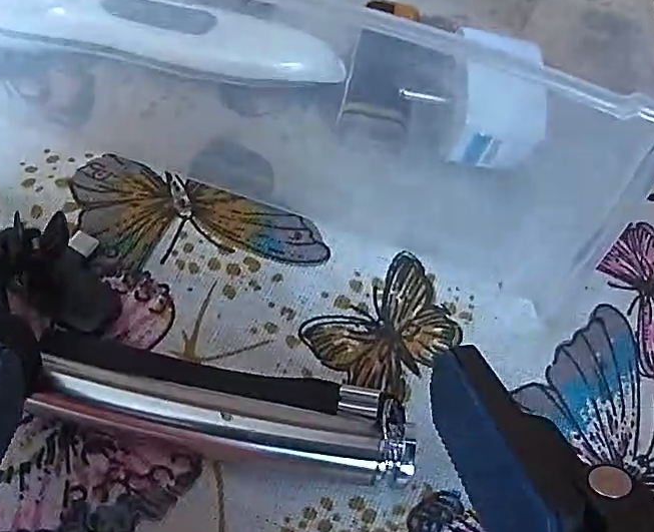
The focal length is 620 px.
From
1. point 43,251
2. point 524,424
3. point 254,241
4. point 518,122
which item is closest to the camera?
point 524,424

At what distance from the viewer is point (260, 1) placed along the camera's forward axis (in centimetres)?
12.3

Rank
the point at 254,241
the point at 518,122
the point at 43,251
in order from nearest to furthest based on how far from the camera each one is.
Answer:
the point at 518,122 → the point at 43,251 → the point at 254,241

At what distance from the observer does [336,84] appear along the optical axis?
0.137 meters

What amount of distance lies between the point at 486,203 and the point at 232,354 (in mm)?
74

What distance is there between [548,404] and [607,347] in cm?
3.0

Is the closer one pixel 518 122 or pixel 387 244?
pixel 518 122

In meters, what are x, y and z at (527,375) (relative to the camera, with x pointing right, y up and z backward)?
(0.055, -0.030, -0.160)

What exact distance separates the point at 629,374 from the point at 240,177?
128 mm

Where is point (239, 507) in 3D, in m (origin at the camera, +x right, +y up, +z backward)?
(-0.018, -0.054, -0.129)

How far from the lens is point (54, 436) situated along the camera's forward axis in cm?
13.1

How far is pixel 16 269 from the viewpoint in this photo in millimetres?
141

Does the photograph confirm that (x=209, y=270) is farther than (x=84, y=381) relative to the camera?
Yes

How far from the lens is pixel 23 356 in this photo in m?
0.120

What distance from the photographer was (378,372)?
15.5 cm

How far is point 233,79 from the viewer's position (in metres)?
0.145

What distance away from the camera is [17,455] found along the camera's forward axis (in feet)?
0.409

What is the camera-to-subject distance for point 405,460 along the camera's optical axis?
130 mm

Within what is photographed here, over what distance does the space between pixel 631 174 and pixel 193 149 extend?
0.384 feet

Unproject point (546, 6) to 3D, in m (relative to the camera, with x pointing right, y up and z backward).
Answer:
(0.107, 0.117, -0.259)

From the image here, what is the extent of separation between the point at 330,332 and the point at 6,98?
12.8 cm

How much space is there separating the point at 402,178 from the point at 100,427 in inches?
3.71

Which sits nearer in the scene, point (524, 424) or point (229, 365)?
point (524, 424)
